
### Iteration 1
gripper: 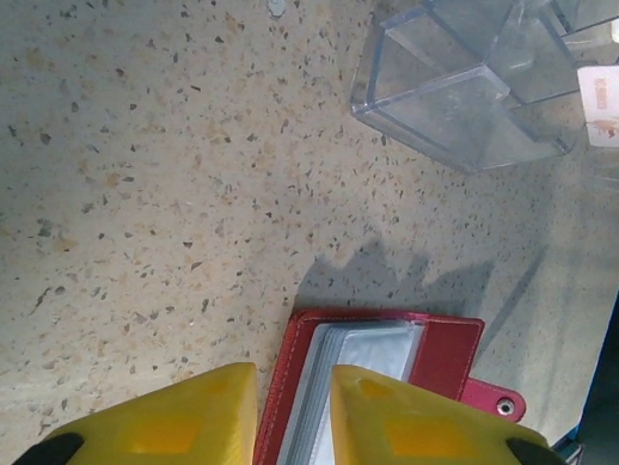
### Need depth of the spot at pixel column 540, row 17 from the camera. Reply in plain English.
Relative to the camera, the spot at pixel column 540, row 17 sits at a depth of 10.4 inches.

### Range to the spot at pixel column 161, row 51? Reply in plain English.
The photo places the spot at pixel column 161, row 51 at a depth of 4.5 inches.

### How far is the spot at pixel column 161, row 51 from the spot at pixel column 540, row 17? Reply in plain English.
In the real scene, the spot at pixel column 161, row 51 and the spot at pixel column 540, row 17 are separated by 9.4 inches, point to point.


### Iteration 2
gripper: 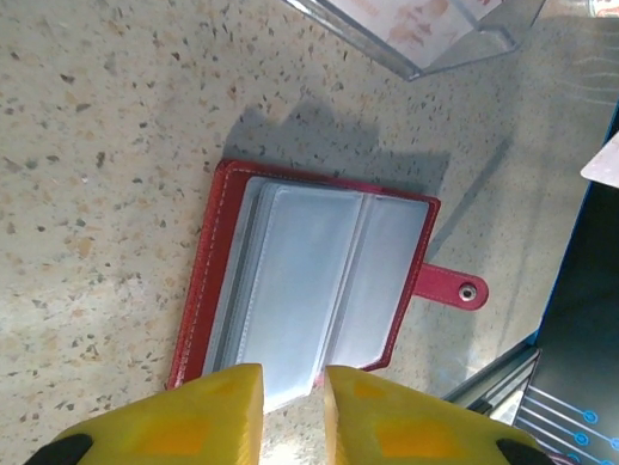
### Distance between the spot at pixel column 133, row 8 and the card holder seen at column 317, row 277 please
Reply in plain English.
The spot at pixel column 133, row 8 and the card holder seen at column 317, row 277 are 4.6 inches apart.

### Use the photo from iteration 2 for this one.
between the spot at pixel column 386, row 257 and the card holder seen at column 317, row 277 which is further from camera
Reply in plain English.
Of the two, the spot at pixel column 386, row 257 and the card holder seen at column 317, row 277, the farther is the spot at pixel column 386, row 257.

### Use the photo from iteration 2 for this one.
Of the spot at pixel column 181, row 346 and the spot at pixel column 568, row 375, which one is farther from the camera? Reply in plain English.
When the spot at pixel column 568, row 375 and the spot at pixel column 181, row 346 are compared by camera distance, the farther is the spot at pixel column 568, row 375.


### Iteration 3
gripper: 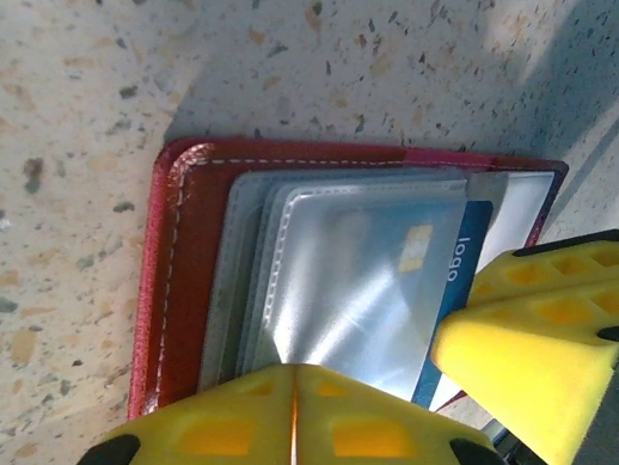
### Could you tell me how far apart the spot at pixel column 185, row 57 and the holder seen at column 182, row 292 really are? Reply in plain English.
The straight-line distance between the spot at pixel column 185, row 57 and the holder seen at column 182, row 292 is 1.4 inches.

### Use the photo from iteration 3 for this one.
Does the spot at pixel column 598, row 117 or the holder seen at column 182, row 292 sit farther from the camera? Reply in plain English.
As for the spot at pixel column 598, row 117 and the holder seen at column 182, row 292, the farther away is the spot at pixel column 598, row 117.

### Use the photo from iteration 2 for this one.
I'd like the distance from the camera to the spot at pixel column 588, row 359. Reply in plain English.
The photo places the spot at pixel column 588, row 359 at a depth of 26.8 inches.

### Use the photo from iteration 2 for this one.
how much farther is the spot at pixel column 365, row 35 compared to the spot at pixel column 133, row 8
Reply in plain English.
Along the optical axis, the spot at pixel column 365, row 35 is offset behind the spot at pixel column 133, row 8 by 2.6 inches.

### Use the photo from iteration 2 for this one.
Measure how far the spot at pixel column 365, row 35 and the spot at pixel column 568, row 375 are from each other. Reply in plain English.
The segment joining the spot at pixel column 365, row 35 and the spot at pixel column 568, row 375 has a length of 27.2 inches.

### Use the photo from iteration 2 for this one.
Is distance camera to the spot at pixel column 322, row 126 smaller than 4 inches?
No.

